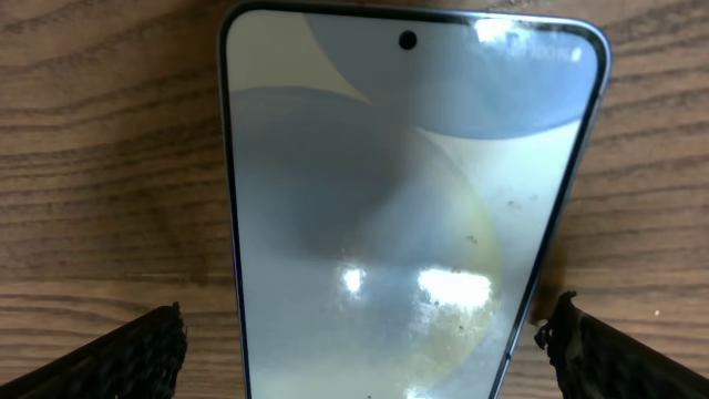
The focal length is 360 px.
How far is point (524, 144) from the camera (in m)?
0.077
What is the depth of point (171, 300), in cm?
11.2
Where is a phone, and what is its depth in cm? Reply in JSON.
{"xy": [407, 112], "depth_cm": 7.6}
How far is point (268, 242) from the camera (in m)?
0.092
